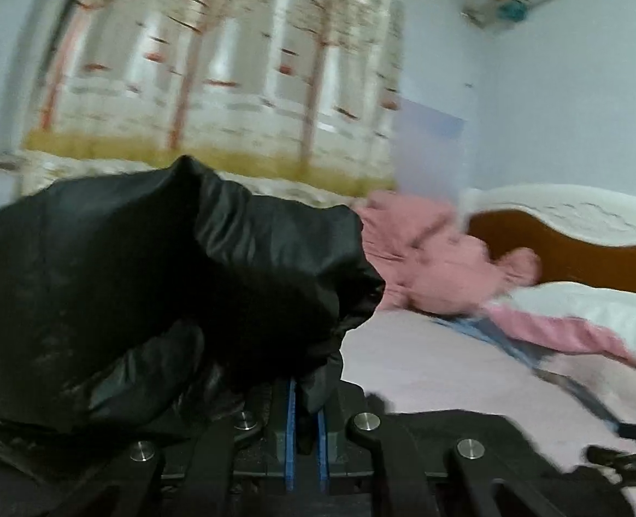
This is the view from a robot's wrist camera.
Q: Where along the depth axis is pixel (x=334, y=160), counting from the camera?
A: 1350 mm
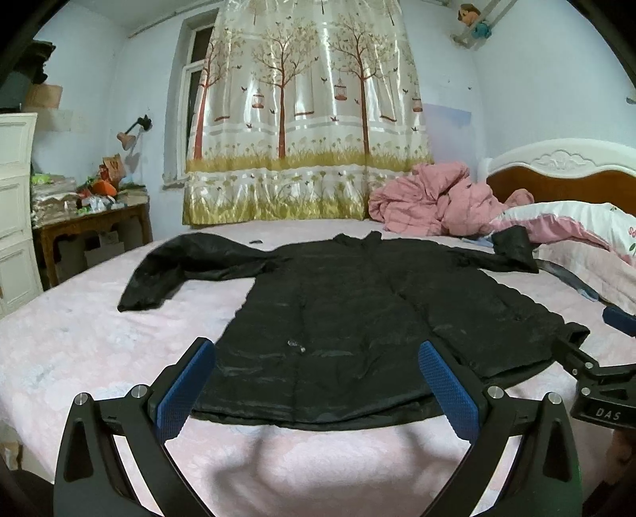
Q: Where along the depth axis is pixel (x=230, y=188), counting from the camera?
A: 1373 mm
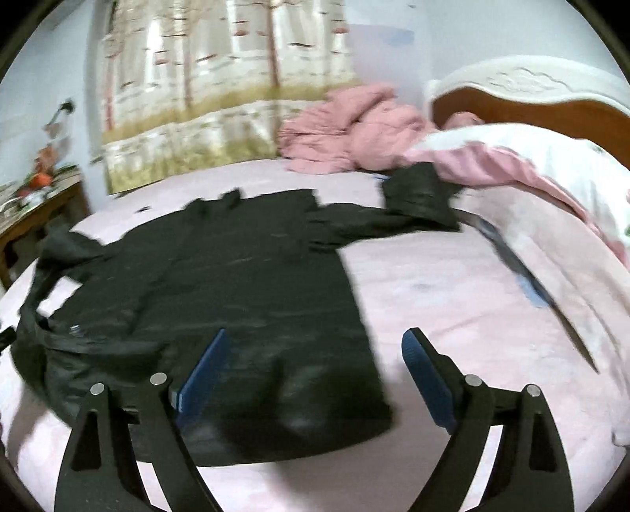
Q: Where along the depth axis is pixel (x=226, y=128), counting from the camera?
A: 1114 mm
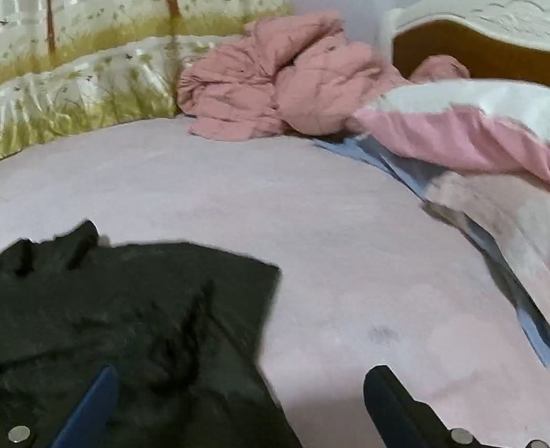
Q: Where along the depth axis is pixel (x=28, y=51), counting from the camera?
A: 896 mm
